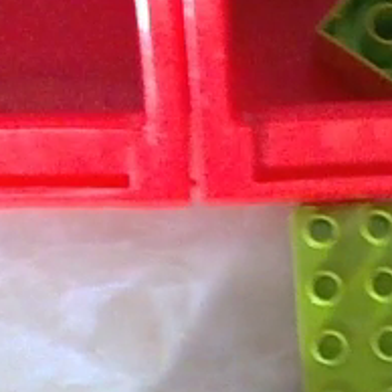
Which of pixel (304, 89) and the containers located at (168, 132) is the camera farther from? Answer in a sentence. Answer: Pixel (304, 89), it's more distant.
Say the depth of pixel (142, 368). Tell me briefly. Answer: Around 23.6 cm.
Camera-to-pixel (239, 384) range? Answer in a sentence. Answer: It's about 23.3 cm away.
